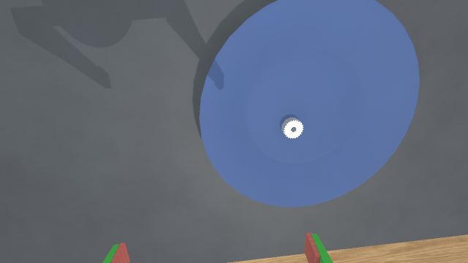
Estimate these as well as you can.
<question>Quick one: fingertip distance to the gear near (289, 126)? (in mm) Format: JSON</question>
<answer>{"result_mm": 162}</answer>
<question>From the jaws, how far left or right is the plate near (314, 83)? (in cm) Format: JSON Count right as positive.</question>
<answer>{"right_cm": 10.0}</answer>
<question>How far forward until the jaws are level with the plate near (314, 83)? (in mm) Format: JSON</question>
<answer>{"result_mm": 155}</answer>
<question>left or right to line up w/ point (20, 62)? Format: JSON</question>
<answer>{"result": "left"}</answer>
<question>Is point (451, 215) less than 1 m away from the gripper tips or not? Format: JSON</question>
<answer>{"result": true}</answer>
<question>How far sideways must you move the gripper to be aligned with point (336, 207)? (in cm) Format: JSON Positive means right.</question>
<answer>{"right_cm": 15.8}</answer>
